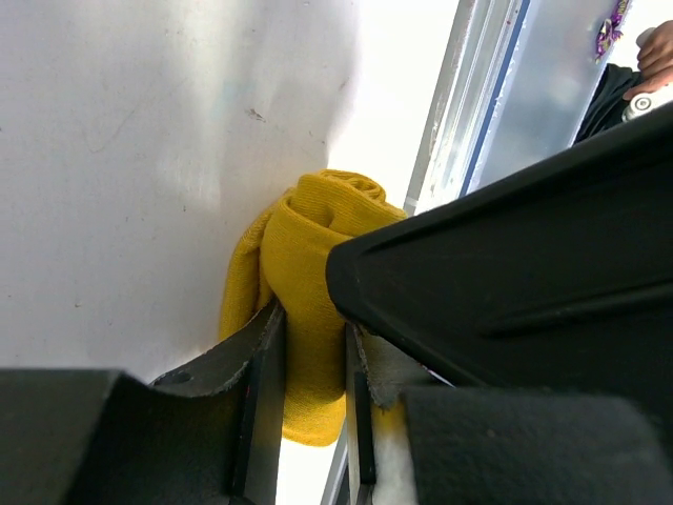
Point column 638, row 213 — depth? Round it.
6 centimeters.

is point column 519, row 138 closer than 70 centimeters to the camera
Yes.

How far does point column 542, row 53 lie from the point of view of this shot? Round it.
30 centimeters.

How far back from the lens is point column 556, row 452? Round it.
3 centimeters.

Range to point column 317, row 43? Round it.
12 centimeters.

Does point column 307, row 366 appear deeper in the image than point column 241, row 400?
Yes.

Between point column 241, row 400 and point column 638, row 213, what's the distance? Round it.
7 centimeters.

